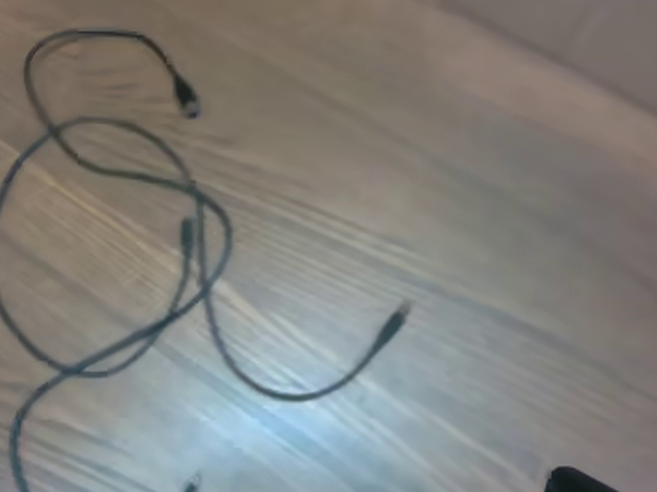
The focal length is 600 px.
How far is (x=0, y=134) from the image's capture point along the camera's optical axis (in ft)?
1.761

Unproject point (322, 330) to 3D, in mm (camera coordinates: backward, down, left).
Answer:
(-516, 72, 6)

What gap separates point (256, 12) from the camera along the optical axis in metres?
0.620

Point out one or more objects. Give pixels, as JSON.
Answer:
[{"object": "cables", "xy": [200, 252]}]

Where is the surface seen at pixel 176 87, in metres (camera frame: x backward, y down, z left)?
(-0.576, -0.153, 0.148)

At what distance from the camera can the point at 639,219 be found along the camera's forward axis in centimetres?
59.3

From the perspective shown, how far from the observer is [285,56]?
606 mm

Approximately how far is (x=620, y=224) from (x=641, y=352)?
0.387ft

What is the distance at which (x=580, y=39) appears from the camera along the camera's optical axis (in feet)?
2.018

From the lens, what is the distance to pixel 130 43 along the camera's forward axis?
0.588 m

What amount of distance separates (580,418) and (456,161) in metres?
0.250

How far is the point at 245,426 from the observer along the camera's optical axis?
480 millimetres

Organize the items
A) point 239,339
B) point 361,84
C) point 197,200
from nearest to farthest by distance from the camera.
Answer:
point 239,339
point 197,200
point 361,84

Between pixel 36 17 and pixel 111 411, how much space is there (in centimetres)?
40.4

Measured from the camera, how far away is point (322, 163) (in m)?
0.570

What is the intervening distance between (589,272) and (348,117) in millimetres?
260

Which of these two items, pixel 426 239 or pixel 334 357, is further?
pixel 426 239

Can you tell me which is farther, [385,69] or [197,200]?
[385,69]
